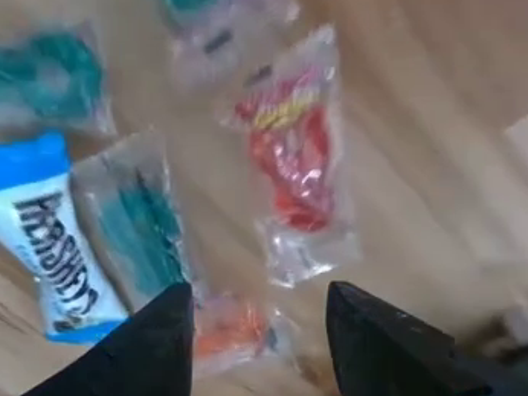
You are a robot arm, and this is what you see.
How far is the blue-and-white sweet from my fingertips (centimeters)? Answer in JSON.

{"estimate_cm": 7.7}

